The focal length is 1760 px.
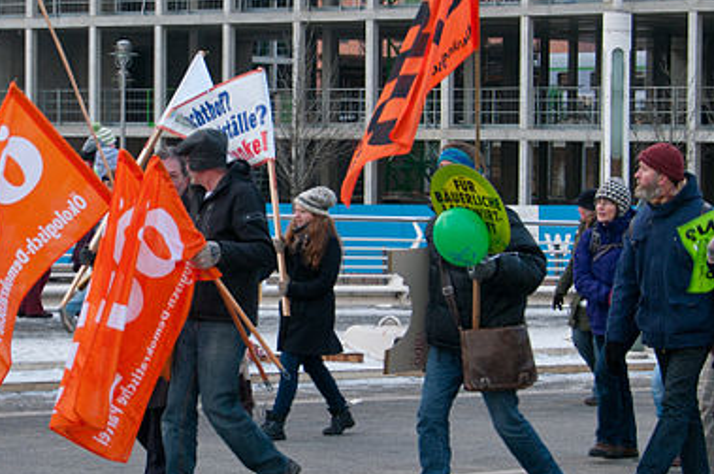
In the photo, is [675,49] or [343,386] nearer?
[343,386]

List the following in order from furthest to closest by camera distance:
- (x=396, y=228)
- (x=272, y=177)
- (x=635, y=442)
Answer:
(x=396, y=228) → (x=272, y=177) → (x=635, y=442)

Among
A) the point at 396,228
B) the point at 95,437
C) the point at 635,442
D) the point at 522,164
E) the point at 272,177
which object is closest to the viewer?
the point at 95,437

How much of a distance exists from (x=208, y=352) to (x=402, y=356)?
98 centimetres

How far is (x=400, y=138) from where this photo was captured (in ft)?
50.5

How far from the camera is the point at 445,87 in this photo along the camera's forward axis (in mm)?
46747

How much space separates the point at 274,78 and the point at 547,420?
39931 mm

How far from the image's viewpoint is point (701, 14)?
4461 centimetres

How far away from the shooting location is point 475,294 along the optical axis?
8466 mm

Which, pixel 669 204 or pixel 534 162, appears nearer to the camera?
pixel 669 204

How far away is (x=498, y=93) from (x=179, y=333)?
41.7 meters

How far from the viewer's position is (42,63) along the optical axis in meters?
54.2

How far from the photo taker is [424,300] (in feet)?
28.5

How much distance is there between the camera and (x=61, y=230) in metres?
9.53

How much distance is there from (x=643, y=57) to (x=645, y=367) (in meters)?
32.4

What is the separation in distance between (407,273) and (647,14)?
37818 millimetres

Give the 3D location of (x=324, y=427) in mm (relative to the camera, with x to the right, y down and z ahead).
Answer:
(-228, 1355, 12530)

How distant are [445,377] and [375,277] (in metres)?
19.0

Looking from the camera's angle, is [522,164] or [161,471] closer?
[161,471]

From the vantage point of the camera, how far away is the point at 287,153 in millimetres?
50470

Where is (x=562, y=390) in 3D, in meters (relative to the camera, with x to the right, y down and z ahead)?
(1.78, 1.33, 15.41)

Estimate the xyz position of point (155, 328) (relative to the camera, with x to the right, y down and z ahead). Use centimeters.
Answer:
(-98, 44, 855)

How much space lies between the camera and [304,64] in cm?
4933
